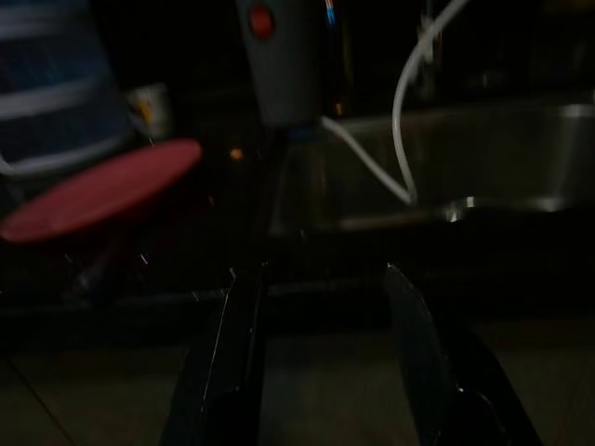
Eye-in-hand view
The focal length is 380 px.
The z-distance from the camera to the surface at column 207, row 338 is 0.077 metres.
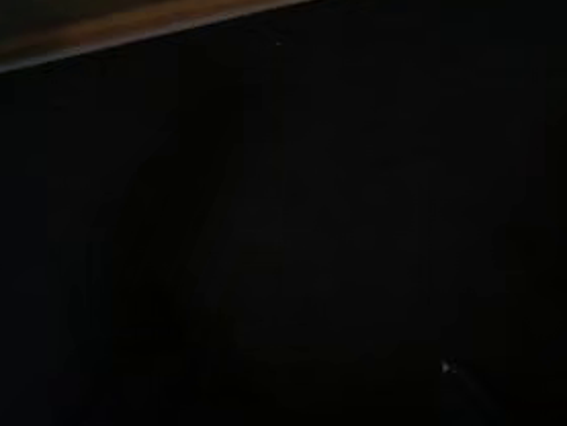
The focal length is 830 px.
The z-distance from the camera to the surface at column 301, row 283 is 0.696 metres.
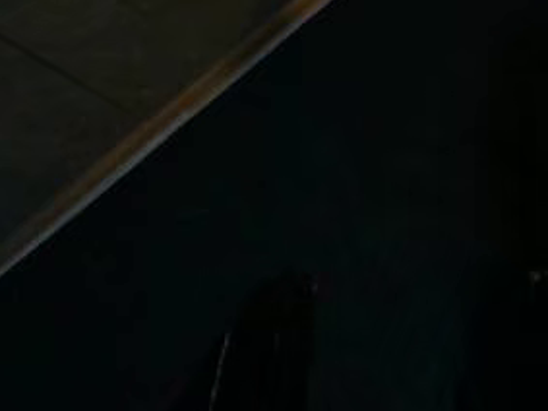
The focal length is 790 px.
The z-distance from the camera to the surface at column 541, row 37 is 0.689 metres.
